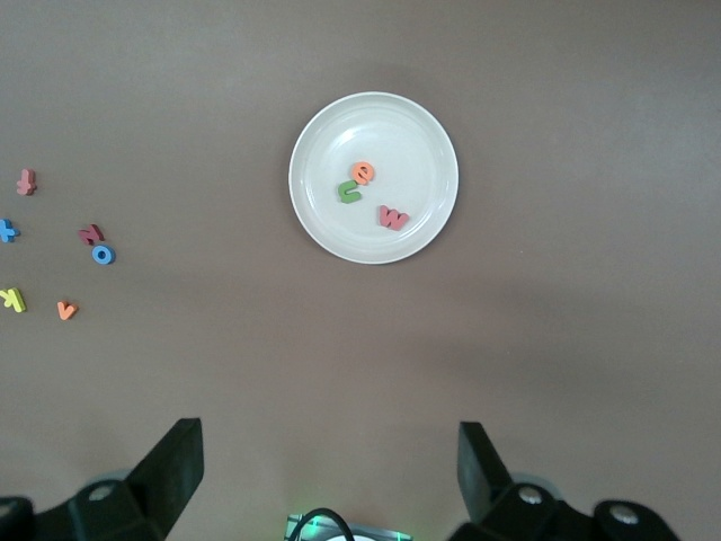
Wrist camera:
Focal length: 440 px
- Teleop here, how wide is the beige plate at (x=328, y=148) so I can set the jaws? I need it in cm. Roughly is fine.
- 20 centimeters
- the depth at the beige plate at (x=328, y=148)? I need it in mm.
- 520 millimeters
